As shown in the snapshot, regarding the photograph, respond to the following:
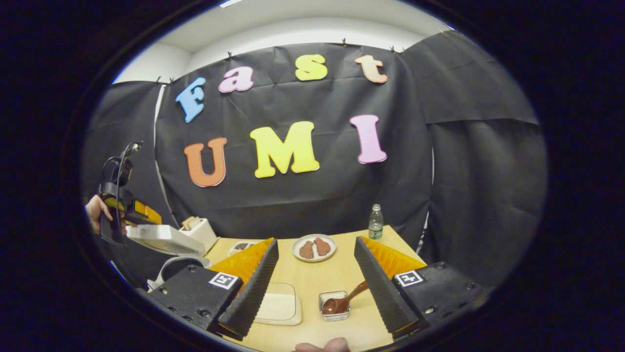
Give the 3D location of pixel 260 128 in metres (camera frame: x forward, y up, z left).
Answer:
(0.785, 0.319, 0.295)

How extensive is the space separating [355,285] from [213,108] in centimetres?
121.7

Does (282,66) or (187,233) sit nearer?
(187,233)

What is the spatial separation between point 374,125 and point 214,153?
947 millimetres

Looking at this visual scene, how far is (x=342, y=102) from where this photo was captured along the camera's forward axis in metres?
0.787

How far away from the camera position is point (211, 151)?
0.765m

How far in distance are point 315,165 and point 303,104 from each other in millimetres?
401

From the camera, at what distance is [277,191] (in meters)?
0.822

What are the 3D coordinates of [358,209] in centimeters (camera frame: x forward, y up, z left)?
(85.4, -19.2, -25.5)

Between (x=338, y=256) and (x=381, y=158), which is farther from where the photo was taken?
(x=381, y=158)

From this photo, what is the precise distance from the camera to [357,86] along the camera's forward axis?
2.523 feet

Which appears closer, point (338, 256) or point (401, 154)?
point (338, 256)

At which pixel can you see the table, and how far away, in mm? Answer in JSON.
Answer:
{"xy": [318, 274], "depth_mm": 484}

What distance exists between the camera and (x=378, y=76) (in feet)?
2.496

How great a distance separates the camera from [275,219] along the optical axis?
832 millimetres

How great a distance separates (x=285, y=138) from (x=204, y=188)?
0.606 meters

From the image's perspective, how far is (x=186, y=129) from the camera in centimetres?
70.3

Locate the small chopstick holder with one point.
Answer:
(334, 306)

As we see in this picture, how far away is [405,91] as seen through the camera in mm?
768
